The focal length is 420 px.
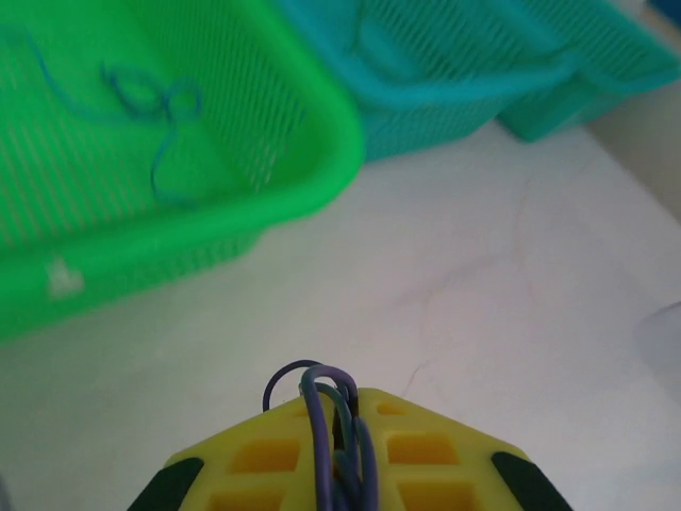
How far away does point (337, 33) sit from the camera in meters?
0.446

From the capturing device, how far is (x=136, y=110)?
0.284 meters

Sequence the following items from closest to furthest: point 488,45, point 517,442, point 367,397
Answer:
point 367,397 → point 517,442 → point 488,45

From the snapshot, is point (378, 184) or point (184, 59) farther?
point (378, 184)

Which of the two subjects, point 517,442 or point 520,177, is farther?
point 520,177

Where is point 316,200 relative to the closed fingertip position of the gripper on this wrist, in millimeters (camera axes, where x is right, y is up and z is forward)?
(-12, 58, 84)

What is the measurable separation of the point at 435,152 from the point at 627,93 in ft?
0.597

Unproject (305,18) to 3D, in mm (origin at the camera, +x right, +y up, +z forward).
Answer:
(-20, 135, 237)

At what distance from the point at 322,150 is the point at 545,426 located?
0.227 meters

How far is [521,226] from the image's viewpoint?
38.3 cm

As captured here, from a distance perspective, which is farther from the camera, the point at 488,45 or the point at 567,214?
the point at 567,214

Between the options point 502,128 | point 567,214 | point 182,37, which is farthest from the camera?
point 502,128

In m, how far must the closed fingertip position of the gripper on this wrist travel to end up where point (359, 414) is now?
0.017

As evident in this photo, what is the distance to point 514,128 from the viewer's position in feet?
1.524

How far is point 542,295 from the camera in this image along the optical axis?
34.1cm

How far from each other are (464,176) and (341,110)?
8.40 inches

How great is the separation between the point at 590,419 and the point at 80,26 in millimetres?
469

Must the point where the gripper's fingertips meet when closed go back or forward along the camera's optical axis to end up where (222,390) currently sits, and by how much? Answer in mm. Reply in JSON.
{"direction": "forward", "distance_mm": 120}

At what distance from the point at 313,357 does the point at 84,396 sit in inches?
4.48

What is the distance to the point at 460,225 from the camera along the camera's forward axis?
0.352m

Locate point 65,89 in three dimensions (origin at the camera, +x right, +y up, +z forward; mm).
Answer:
(-183, 109, 275)

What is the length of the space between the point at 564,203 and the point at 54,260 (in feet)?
1.460

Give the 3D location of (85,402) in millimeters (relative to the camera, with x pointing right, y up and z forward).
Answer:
(-116, -67, 189)

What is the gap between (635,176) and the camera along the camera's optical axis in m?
0.580

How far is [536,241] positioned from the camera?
0.379 meters

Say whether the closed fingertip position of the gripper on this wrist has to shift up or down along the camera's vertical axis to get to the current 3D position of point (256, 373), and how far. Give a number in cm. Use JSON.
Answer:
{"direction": "down", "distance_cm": 2.9}

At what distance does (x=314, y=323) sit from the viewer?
0.830 ft
